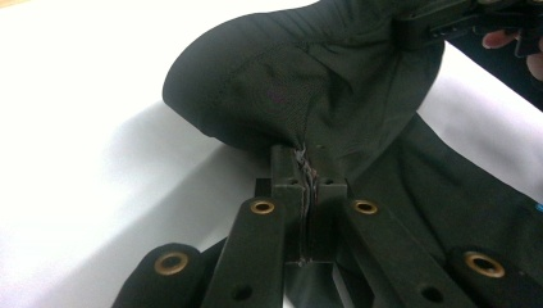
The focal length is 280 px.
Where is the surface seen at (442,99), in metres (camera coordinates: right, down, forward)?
(0.172, -0.055, 0.278)

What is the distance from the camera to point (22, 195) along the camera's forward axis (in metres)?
0.13

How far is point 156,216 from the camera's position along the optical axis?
0.481 feet

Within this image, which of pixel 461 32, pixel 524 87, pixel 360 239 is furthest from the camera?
pixel 524 87

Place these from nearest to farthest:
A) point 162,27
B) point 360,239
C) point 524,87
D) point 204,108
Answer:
point 360,239 < point 204,108 < point 162,27 < point 524,87

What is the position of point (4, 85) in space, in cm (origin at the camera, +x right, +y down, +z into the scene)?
(-15.2, -3.9, 15.7)

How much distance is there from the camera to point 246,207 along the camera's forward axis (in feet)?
0.24

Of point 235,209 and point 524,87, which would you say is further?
point 524,87

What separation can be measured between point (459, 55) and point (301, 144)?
0.33m

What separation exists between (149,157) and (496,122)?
1.096ft

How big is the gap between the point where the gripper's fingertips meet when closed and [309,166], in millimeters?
24

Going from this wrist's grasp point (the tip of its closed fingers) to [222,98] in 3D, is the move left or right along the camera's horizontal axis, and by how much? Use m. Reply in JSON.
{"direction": "left", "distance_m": 0.028}

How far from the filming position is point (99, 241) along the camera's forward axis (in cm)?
13.5

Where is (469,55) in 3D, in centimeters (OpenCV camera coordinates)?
(24.9, -12.4, 34.8)

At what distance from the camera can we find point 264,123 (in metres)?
0.11

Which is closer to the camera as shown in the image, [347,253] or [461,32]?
[347,253]

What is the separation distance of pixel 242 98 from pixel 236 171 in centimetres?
7.3

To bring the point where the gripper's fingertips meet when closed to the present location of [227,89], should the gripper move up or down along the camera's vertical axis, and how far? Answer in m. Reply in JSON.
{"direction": "up", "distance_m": 0.032}

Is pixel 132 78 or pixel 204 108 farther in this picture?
pixel 132 78

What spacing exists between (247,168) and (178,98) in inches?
3.02

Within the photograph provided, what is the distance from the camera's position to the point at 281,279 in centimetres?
5.2

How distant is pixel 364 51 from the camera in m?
0.18

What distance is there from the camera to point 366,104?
17.2 centimetres

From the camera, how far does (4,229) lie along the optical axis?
126 millimetres

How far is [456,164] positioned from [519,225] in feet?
0.20

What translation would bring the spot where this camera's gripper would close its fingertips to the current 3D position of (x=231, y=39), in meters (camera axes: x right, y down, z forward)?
(-0.026, -0.055, 0.001)
